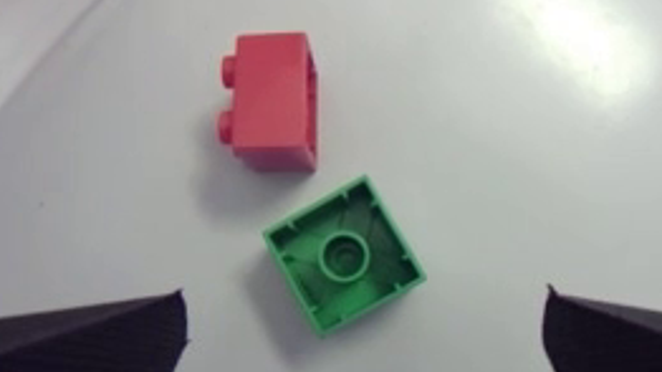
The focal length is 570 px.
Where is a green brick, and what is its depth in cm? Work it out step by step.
Location: (339, 249)
Endpoints: (315, 205), (373, 309)
Size in the image = sqrt((373 - 315)^2 + (309 - 205)^2) = 119 px
True size: about 3.2 cm
Distance = focal length * true size / size in the image = 570 * 3.2 / 119 = 15.3 cm
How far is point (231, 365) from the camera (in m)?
0.161
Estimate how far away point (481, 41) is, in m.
0.180
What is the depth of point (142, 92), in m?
0.179
